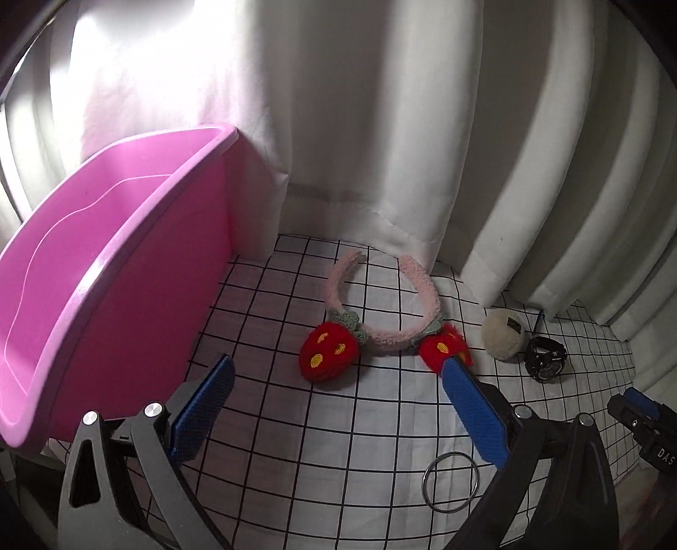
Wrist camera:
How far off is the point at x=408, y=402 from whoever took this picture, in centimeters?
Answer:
It's 25.6 cm away.
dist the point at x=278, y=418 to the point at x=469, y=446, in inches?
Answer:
They're about 8.4 in apart.
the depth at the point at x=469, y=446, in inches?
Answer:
I'd say 8.8 in.
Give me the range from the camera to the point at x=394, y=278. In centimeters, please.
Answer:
It's roughly 36.9 cm from the lens.
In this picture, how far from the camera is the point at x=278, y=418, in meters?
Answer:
I'd estimate 0.233 m.
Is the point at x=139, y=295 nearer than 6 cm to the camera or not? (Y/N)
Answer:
N
